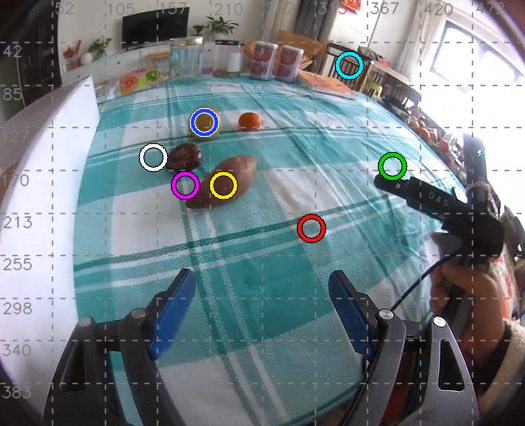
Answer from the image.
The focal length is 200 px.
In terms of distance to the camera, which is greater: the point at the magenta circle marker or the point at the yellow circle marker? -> The point at the magenta circle marker lies farther out.
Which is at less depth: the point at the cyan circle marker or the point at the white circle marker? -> The point at the white circle marker is closer to the camera.
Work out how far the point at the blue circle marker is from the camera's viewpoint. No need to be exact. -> Around 10 inches.
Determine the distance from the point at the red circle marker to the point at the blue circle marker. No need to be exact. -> Roughly 7 inches.
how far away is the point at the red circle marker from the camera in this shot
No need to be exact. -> Maybe 8 inches.
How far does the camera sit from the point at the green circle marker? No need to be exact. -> I'd say 14 inches.
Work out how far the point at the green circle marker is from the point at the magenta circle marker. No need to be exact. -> They're about 15 inches apart.
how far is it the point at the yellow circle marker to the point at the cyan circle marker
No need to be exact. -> ~95 inches
